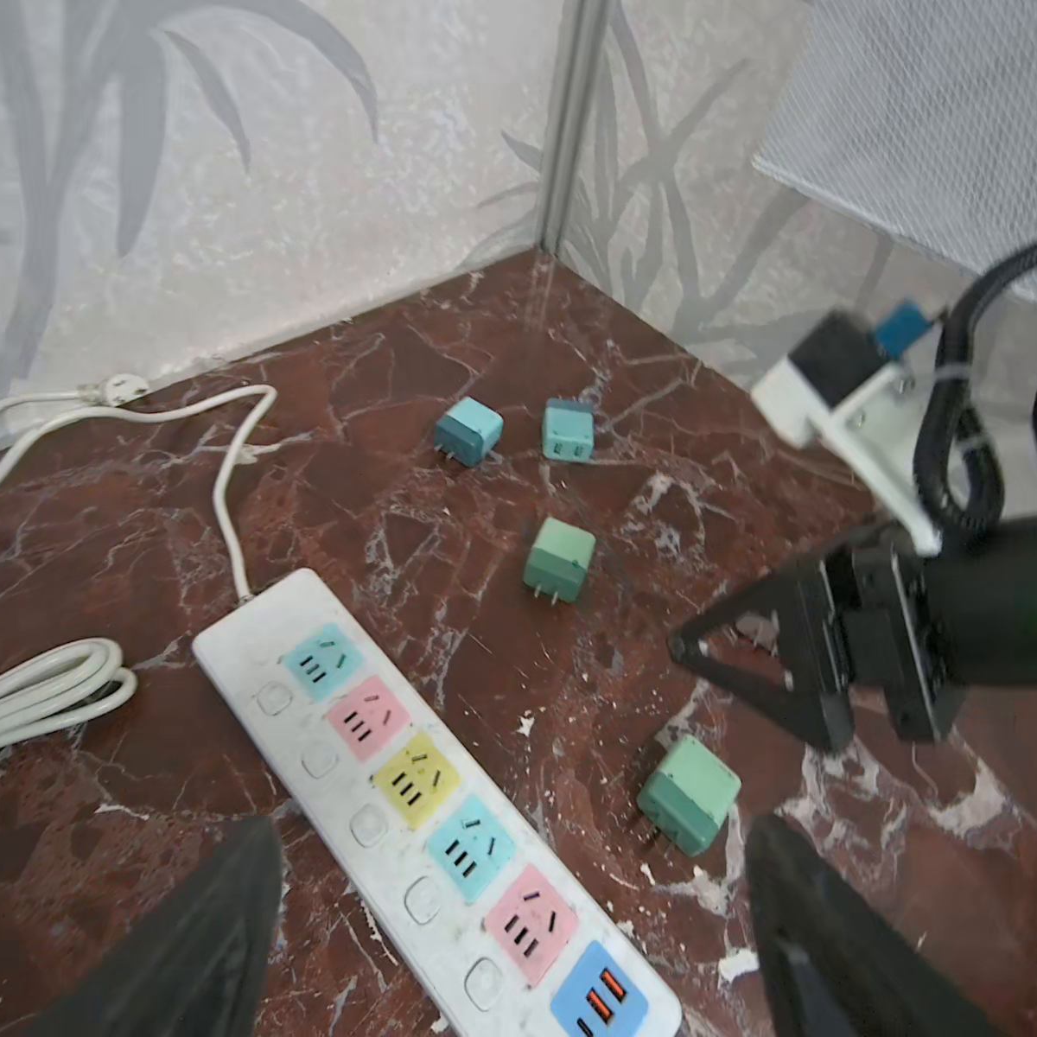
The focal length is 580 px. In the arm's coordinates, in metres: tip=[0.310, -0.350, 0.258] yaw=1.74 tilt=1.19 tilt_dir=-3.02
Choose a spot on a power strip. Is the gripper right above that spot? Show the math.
Power strip: at (519, 956)
Going straight down, the gripper lands at: (441, 988)
Offset right in the image ≈ 0.035 m
Offset up in the image ≈ 0.011 m
Image right, in the arm's axes = (cos(yaw), sin(yaw)) = (cos(1.74), sin(1.74)) = (-0.168, 0.986)
Image up, in the arm's axes = (-sin(yaw), cos(yaw)) = (-0.986, -0.168)
Move = offset right × image right + offset up × image up = 0.035 × (-0.168, 0.986) + 0.011 × (-0.986, -0.168) = (-0.017, 0.033) m
Goal = tip + move = (0.310, -0.350) + (-0.017, 0.033) = (0.293, -0.317) m
Length of the move = √((-0.017)² + 0.033²) = 0.037 m
Lined up (within 0.02 m)? 0.037 ≥ 0.02, so no
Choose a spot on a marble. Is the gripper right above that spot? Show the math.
Marble: at (986, 833)
Going straight down, the gripper lands at: (441, 988)
Offset right in the image ≈ 0.335 m
Offset up in the image ≈ 0.075 m
Image right, in the arm's axes = (cos(yaw), sin(yaw)) = (cos(1.74), sin(1.74)) = (-0.168, 0.986)
Image up, in the arm's axes = (-sin(yaw), cos(yaw)) = (-0.986, -0.168)
Move = offset right × image right + offset up × image up = 0.335 × (-0.168, 0.986) + 0.075 × (-0.986, -0.168) = (-0.130, 0.318) m
Goal = tip + move = (0.310, -0.350) + (-0.130, 0.318) = (0.180, -0.032) m
Length of the move = √((-0.130)² + 0.318²) = 0.344 m
Lined up (within 0.02 m)? 0.344 ≥ 0.02, so no
